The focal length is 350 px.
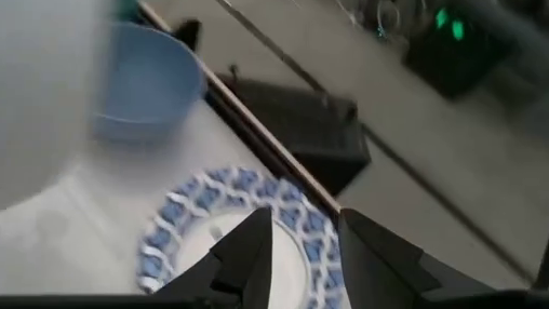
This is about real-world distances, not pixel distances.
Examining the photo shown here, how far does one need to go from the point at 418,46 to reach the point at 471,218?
1272 mm

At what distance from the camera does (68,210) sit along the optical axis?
0.315 meters

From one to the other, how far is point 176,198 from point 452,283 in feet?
0.898

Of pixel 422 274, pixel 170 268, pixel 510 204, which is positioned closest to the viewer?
pixel 422 274

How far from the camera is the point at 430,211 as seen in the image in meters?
1.621

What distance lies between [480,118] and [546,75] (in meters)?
0.489

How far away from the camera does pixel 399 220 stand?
151.1 centimetres

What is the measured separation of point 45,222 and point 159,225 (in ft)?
0.346

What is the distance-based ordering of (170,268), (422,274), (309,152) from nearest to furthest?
(422,274) < (170,268) < (309,152)

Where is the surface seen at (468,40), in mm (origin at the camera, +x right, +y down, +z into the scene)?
(1208, -710, 2199)

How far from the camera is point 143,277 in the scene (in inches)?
10.54

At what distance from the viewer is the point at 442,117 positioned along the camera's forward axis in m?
2.200

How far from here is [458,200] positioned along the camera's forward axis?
1738 mm

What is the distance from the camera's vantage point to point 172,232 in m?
0.299

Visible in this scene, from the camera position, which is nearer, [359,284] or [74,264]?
[359,284]

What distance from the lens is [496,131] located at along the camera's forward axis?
231.9 centimetres

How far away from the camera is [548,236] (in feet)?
5.954

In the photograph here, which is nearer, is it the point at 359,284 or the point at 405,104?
the point at 359,284

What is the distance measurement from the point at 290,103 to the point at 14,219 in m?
0.720

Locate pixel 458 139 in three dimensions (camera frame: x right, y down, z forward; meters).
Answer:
(1.101, -0.087, 2.099)

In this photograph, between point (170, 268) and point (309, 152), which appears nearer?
point (170, 268)

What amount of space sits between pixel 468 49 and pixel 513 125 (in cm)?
70.0

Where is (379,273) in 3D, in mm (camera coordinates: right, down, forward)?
(22, 25, 72)
